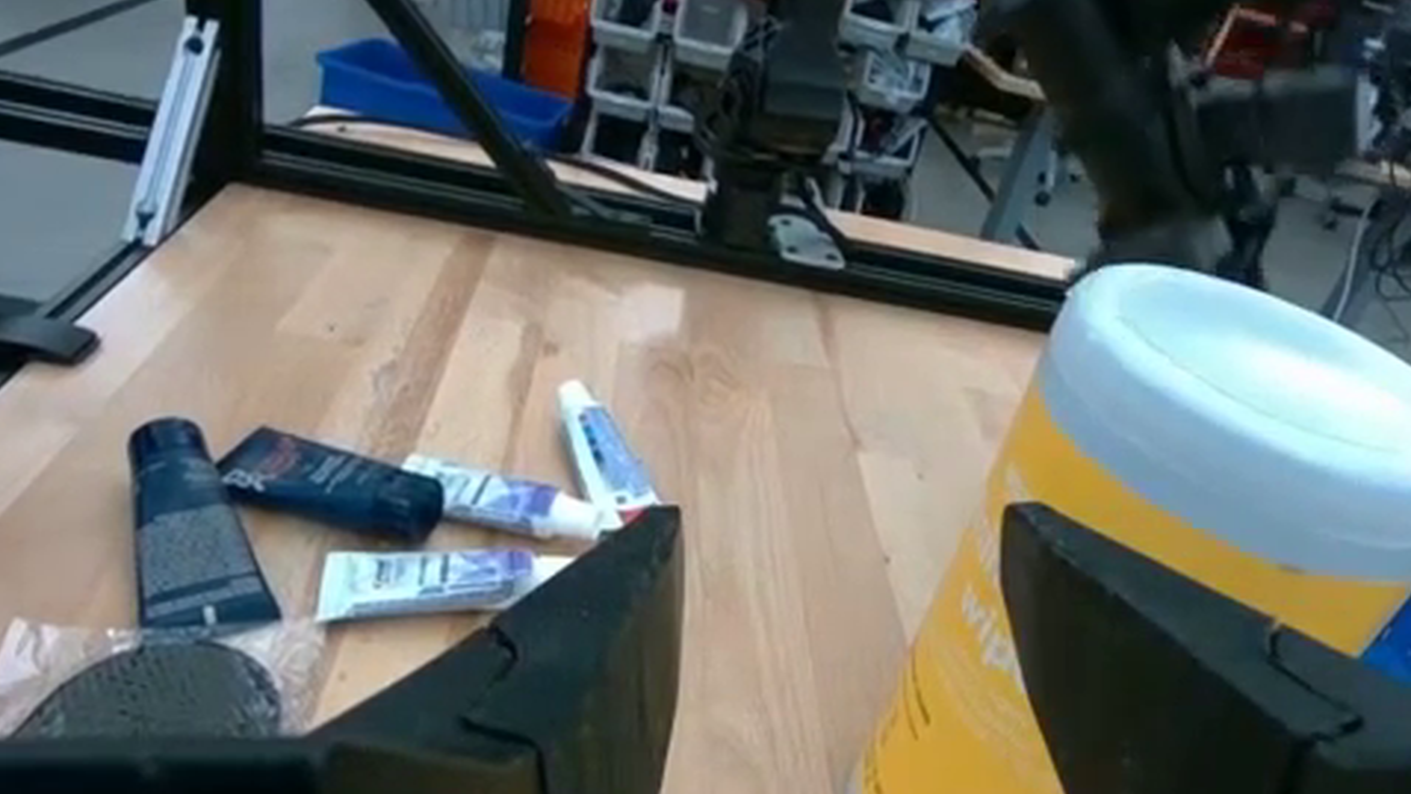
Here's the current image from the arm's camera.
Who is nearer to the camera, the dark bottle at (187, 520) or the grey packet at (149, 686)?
The grey packet is closest.
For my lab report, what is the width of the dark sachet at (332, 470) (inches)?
Something like 1.3 in.
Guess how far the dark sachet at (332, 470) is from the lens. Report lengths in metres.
I'd estimate 0.410 m.
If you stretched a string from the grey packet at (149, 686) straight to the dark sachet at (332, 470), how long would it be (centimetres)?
approx 11.6 cm
